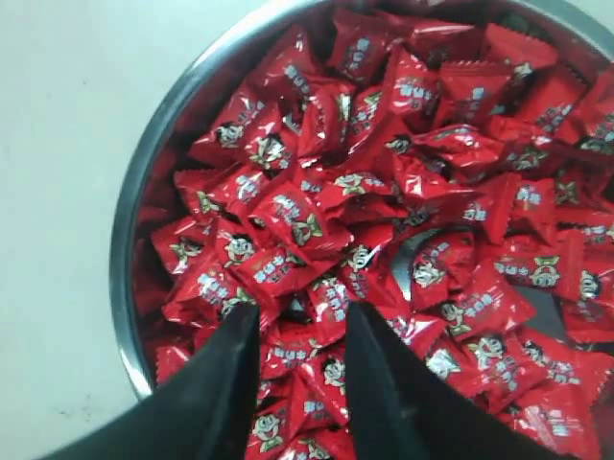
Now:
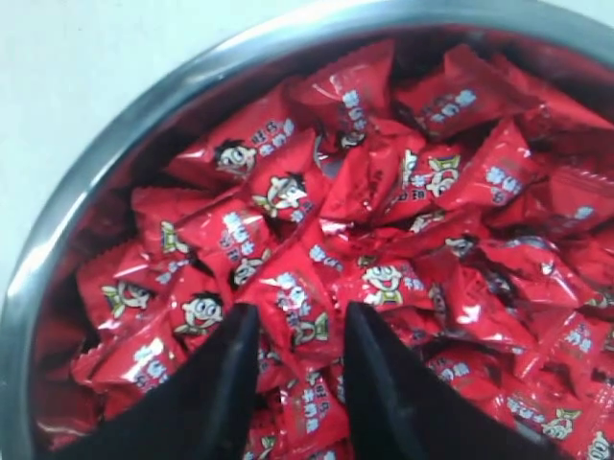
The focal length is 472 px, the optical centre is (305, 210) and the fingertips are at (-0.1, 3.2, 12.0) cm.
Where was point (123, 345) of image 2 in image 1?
[191, 277]
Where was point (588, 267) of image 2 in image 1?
[505, 134]
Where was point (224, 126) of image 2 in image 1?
[219, 117]
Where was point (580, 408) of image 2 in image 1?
[557, 254]
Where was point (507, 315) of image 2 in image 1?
[448, 183]
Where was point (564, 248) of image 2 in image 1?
[481, 126]
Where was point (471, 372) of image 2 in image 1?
[451, 244]
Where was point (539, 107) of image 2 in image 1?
[415, 32]
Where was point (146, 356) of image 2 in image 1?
[207, 279]
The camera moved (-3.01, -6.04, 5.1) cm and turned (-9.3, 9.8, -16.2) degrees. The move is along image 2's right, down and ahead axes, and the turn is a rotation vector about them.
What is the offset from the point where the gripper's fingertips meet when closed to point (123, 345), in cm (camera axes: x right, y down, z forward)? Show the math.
Match in image 1: (191, 277)
Lens distortion: small
Without the rotation = (191, 277) rotated by (9.3, -9.8, 16.2) degrees = (98, 154)
Disparity in y = 154 - 345 = -191 px
Pixels from centre = 154 - 210 = -56 px
Depth = (focal length * move down - pixels from centre * move ahead) / disparity = (472 * (-6.04) - (-56) * 5.1) / (-191) = (-2850.88 - (-285.6)) / (-191) = -2565.28 / (-191) = 13.4 cm
Right of the camera = (x - centre x) * depth / focal length = (123 - 305) * 13.4 / 472 = -5.2 cm
Down from the camera = (y - centre y) * depth / focal length = (345 - 210) * 13.4 / 472 = 3.8 cm
From the fingertips = (right, down, depth) - fingertips = (-5.2, 3.8, 13.4) - (-0.1, 3.2, 12.0) = (-5.1, 0.6, 1.4) cm
Between the fingers? no
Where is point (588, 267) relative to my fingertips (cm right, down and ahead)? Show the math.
Match in image 1: (505, 134)
Lens distortion: small
Without the rotation = (505, 134) rotated by (9.3, -9.8, 16.2) degrees = (444, 108)
Disparity in y = 108 - 267 = -159 px
Pixels from centre = 108 - 210 = -102 px
Depth = (focal length * move down - pixels from centre * move ahead) / disparity = (472 * (-6.04) - (-102) * 5.1) / (-159) = (-2850.88 - (-520.2)) / (-159) = -2330.68 / (-159) = 14.7 cm
Right of the camera = (x - centre x) * depth / focal length = (588 - 305) * 14.7 / 472 = 8.8 cm
Down from the camera = (y - centre y) * depth / focal length = (267 - 210) * 14.7 / 472 = 1.8 cm
From the fingertips = (right, down, depth) - fingertips = (8.8, 1.8, 14.7) - (-0.1, 3.2, 12.0) = (8.9, -1.4, 2.7) cm
Between the fingers? no
